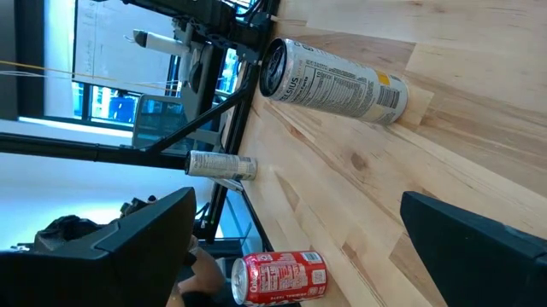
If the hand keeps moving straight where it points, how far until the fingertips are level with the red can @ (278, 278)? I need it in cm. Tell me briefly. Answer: 17.5 cm or so.
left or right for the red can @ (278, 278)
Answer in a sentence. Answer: I'm going with left.
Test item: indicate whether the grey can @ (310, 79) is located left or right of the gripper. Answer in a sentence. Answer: I'd say right.
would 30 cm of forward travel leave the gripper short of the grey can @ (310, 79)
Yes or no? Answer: no
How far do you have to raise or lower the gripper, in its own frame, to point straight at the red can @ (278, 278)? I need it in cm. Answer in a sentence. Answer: You'd move 21.4 cm down.
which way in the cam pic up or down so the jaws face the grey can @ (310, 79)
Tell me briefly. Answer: Should be up.
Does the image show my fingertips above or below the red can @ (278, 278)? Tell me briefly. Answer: In the image, the fingertips are above the red can @ (278, 278).
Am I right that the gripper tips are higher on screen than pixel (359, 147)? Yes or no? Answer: No.
